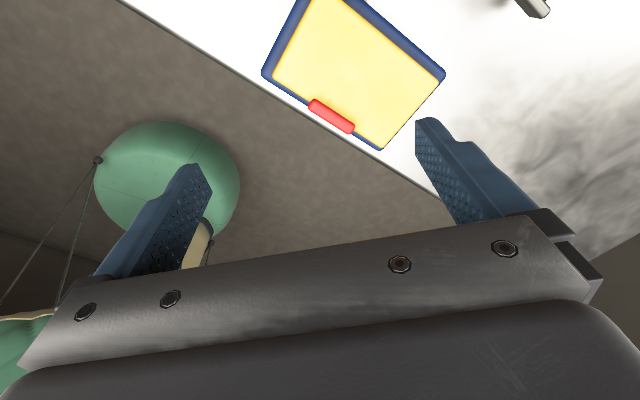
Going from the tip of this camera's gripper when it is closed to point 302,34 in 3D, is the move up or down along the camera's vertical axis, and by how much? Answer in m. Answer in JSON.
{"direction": "up", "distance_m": 0.085}

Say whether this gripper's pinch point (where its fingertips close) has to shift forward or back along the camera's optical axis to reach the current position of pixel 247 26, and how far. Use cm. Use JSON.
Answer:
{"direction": "forward", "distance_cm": 8.1}

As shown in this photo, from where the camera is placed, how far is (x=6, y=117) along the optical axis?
1.123 metres

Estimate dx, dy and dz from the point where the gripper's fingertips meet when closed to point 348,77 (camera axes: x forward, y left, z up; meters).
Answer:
(0.053, -0.027, 0.064)

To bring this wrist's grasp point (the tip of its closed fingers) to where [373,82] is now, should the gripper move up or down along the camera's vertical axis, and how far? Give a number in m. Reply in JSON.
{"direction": "up", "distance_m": 0.062}

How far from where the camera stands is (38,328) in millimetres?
549

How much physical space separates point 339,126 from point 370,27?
0.220 ft

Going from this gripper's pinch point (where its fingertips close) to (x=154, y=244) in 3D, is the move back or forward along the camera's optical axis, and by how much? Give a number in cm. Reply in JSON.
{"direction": "back", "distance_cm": 4.4}

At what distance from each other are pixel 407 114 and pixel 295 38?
0.097 meters

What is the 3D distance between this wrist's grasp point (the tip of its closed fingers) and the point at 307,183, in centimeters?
120.4

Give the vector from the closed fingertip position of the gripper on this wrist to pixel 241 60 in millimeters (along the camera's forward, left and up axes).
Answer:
(96, 60, 97)

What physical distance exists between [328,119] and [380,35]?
64mm

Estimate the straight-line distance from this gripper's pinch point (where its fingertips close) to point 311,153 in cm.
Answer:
112.2

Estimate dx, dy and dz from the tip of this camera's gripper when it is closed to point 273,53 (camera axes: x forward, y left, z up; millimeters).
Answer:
(53, 26, 82)

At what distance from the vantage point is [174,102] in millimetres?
1107

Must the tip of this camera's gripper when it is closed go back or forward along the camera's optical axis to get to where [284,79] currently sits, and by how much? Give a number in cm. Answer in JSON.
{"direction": "forward", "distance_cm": 5.2}

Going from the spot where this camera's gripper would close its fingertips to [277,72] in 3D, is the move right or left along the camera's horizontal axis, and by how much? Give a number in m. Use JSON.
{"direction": "left", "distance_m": 0.022}

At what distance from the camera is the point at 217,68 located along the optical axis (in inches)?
40.89

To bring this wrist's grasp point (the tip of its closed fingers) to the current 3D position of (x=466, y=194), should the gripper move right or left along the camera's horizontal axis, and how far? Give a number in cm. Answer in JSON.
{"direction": "right", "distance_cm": 5.4}

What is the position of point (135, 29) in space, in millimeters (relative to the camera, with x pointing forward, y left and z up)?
(958, 609, 563)
